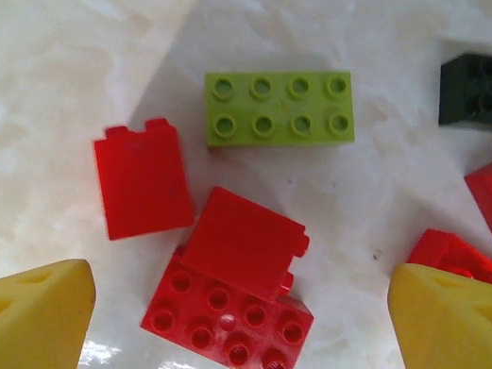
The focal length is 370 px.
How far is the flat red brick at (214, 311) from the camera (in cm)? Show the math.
True size: about 6.2 cm
Endpoints: (159, 286), (299, 352)
Size in pixels = sqrt((299 - 159)^2 + (352 - 286)^2) = 155 px
Distance = focal length * true size / size in pixels = 370 * 6.2 / 155 = 14.8 cm
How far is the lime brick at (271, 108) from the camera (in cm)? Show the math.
True size: about 6.3 cm
Endpoints: (205, 110), (352, 106)
Size in pixels = sqrt((352 - 205)^2 + (110 - 106)^2) = 147 px
Distance = focal length * true size / size in pixels = 370 * 6.3 / 147 = 15.9 cm
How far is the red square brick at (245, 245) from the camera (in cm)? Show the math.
True size: about 3.8 cm
Endpoints: (197, 223), (289, 265)
Size in pixels = sqrt((289 - 197)^2 + (265 - 223)^2) = 101 px
Distance = focal length * true size / size in pixels = 370 * 3.8 / 101 = 13.9 cm
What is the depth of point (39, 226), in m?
0.17
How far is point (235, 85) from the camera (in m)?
0.15
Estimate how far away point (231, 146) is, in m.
0.17
